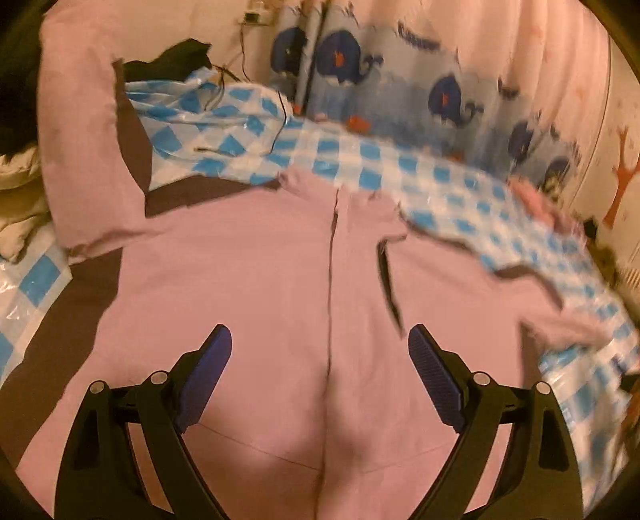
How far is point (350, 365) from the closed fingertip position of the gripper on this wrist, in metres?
0.076

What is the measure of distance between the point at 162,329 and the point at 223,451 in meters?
0.102

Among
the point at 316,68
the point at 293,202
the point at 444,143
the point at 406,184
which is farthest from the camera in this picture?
the point at 444,143

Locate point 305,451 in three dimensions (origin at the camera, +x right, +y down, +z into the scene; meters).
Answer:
(-0.008, 0.122, 0.126)

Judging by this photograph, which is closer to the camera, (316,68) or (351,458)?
(351,458)

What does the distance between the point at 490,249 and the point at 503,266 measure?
5.3 centimetres

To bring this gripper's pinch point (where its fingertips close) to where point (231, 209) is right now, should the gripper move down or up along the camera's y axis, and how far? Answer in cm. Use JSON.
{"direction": "up", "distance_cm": 10.2}

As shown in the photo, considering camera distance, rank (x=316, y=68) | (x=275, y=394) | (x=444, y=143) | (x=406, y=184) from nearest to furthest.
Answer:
(x=275, y=394) → (x=406, y=184) → (x=316, y=68) → (x=444, y=143)

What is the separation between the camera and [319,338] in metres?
0.199

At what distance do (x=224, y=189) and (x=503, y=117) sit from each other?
1.091 meters

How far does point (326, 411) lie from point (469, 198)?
0.644m

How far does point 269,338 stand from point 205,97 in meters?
0.582

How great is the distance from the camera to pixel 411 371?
18.4 cm

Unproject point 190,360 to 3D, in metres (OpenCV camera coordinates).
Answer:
(-0.047, 0.036, 0.078)

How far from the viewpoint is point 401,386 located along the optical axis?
0.565 feet

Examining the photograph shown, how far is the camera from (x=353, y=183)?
50.9 centimetres

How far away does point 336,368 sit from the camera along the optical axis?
0.179m

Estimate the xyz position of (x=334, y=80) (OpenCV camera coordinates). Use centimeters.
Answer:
(5.9, -65.4, 71.8)

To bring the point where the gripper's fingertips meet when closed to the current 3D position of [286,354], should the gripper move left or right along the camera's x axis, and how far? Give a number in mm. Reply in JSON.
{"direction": "left", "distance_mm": 24}

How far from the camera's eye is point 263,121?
562mm

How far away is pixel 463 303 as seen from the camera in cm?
25.6

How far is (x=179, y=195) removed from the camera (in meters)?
0.291

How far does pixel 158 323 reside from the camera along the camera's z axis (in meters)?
0.163

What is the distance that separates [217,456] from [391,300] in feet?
0.705

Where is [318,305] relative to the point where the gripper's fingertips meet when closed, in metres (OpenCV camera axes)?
(0.001, 0.006, 0.095)

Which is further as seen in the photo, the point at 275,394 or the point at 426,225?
the point at 426,225
